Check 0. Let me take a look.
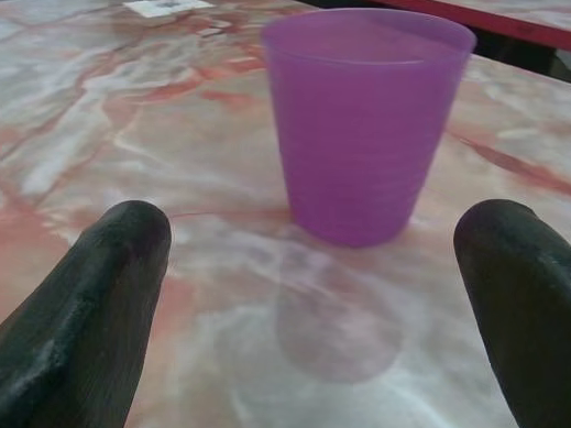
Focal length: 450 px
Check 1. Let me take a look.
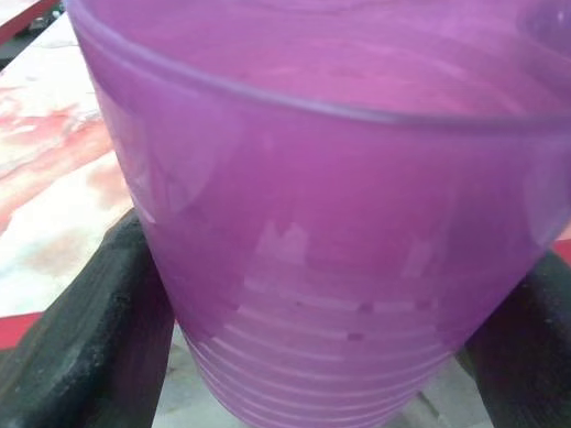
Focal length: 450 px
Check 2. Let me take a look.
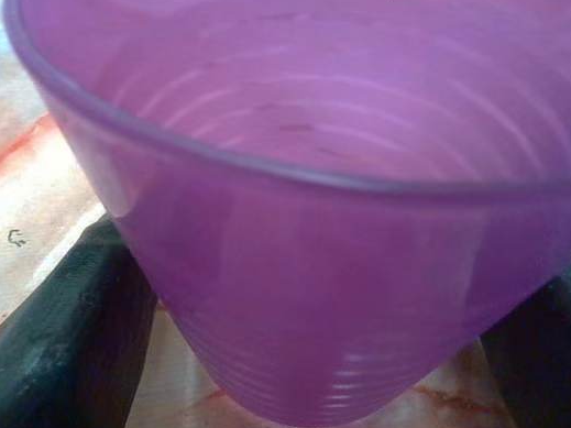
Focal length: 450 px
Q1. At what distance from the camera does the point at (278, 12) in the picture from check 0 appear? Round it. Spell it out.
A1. Fifty-four centimetres

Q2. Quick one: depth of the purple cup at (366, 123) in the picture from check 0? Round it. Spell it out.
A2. Fourteen centimetres

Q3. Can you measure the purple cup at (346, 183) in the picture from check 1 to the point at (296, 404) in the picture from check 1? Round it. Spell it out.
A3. Five centimetres

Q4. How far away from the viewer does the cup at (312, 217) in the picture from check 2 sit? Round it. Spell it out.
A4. Five centimetres

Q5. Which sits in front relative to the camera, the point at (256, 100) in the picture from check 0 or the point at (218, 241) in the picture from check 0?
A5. The point at (218, 241) in the picture from check 0

